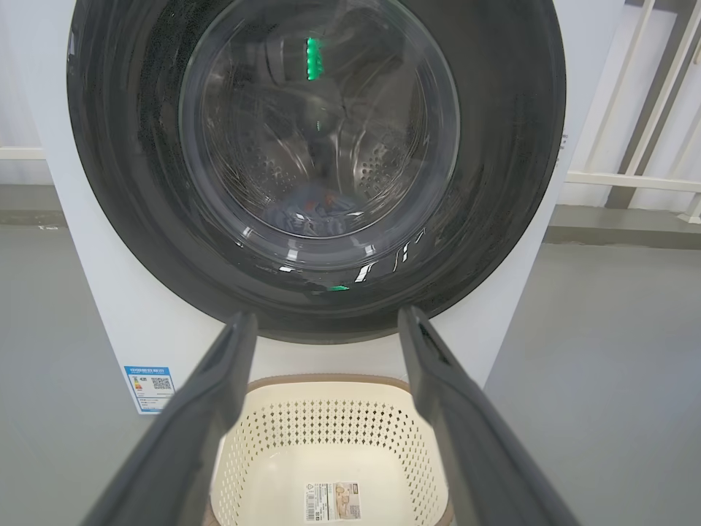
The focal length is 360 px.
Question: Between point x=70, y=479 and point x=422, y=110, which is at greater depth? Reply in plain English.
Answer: I'd go with point x=70, y=479.

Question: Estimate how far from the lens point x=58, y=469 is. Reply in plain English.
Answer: Looks like 499 mm.

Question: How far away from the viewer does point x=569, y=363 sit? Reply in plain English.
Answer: Its depth is about 757 mm.

